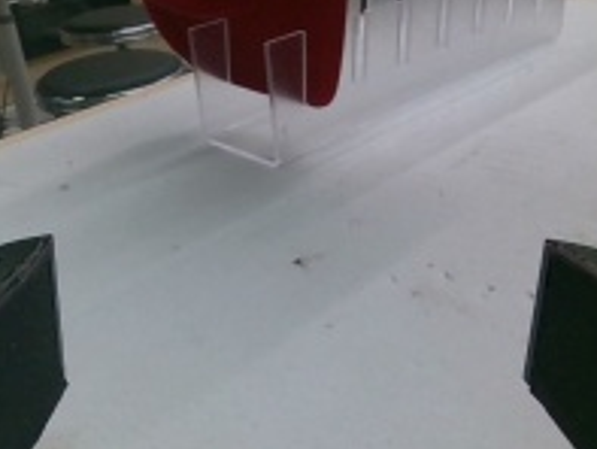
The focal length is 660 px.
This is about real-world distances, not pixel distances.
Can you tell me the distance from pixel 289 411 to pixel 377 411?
2.7 centimetres

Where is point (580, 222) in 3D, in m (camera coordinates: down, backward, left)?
(0.000, -0.291, -0.118)

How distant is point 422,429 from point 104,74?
129.3 cm

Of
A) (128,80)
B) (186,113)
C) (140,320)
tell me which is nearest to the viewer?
(140,320)

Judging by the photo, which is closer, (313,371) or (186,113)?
(313,371)

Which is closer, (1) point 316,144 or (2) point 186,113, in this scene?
(1) point 316,144

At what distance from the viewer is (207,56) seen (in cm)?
37.1

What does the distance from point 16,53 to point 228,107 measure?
1.76 m

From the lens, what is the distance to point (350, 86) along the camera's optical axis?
37.6 cm

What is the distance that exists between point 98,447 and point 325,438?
0.07 m

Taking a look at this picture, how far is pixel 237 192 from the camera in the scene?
1.104 feet

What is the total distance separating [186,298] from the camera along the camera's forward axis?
25.8 centimetres

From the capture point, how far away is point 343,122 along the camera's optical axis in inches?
15.13

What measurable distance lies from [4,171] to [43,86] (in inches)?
40.83

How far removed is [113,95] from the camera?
1.28 m

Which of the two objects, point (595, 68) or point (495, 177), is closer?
point (495, 177)

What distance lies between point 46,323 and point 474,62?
41.3 cm

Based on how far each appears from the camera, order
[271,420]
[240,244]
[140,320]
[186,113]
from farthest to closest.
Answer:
1. [186,113]
2. [240,244]
3. [140,320]
4. [271,420]

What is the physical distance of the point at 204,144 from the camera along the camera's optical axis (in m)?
0.40

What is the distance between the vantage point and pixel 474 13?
1.431ft

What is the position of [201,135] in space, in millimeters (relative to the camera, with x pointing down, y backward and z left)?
(-55, -405, 61)

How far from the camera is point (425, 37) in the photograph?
16.10 inches

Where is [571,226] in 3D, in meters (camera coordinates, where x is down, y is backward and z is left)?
(0.001, -0.290, -0.113)
